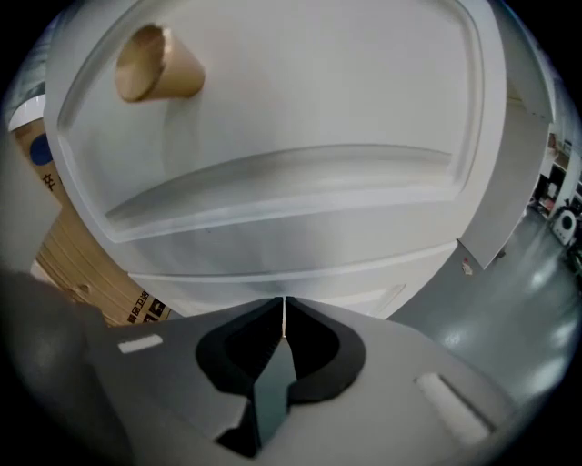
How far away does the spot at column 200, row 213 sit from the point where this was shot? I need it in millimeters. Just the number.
83
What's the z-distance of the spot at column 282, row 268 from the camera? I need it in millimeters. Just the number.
107
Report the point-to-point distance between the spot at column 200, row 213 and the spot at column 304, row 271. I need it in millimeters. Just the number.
87
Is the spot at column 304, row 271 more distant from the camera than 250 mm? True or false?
false
